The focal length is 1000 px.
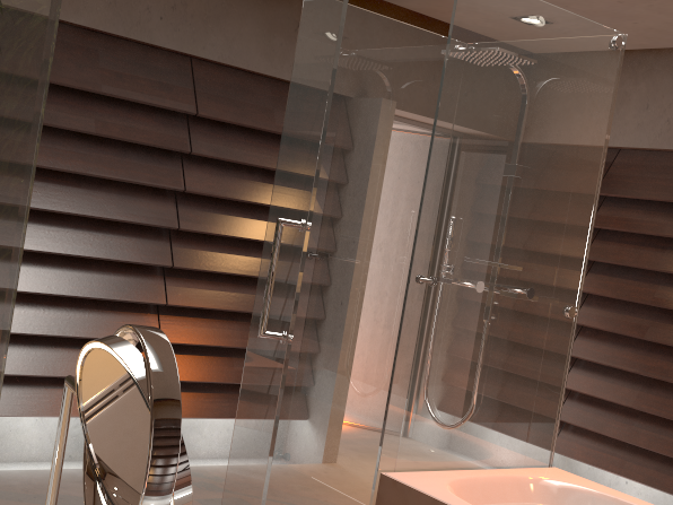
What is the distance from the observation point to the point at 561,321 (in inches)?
151

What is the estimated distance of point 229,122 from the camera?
5.04 meters

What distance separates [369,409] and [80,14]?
222 cm

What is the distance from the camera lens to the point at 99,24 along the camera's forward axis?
4649mm

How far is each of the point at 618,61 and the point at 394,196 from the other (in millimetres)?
1116

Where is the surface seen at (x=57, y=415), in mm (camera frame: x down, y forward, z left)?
(757, 4674, 1301)

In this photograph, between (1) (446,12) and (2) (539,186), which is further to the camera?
(1) (446,12)

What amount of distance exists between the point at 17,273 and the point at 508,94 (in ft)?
6.68

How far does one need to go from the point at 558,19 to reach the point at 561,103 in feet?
0.99

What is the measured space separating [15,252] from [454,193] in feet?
5.79

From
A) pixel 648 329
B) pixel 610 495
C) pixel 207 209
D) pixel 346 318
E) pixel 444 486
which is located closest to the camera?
pixel 444 486

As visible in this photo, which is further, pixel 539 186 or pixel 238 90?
pixel 238 90

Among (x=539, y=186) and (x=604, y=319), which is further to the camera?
(x=604, y=319)

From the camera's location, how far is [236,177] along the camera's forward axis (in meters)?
5.16

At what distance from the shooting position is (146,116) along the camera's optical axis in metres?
4.84

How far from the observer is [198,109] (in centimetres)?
493

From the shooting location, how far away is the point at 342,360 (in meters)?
4.35

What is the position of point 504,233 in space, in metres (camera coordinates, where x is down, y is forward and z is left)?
(-0.07, 3.59, -0.60)

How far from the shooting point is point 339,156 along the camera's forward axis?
4.21 meters

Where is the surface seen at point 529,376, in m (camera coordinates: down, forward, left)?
(0.47, 3.76, -0.73)

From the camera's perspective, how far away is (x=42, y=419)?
482cm

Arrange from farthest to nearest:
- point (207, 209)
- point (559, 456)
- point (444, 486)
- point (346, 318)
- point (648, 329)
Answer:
1. point (559, 456)
2. point (648, 329)
3. point (207, 209)
4. point (346, 318)
5. point (444, 486)

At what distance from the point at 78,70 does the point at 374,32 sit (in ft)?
4.53
